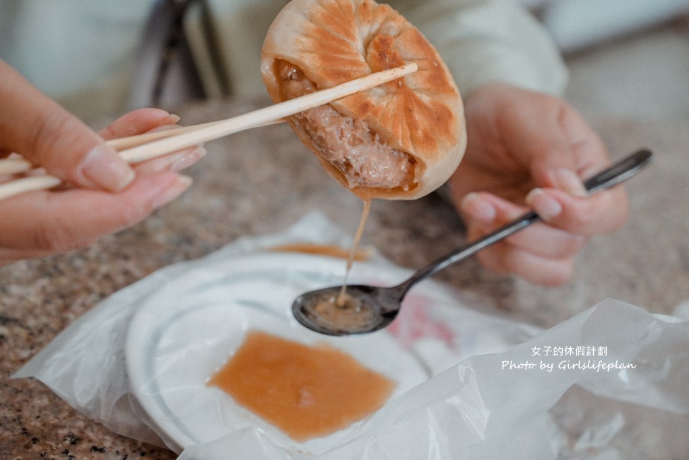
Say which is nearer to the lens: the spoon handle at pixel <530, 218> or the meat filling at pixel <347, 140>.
the meat filling

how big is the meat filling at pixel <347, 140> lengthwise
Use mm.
62mm

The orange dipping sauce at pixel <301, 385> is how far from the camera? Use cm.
36cm

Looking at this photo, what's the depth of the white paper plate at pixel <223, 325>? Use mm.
380mm

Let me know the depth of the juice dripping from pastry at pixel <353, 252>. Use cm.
37cm

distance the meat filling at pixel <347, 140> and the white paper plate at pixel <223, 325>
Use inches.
4in

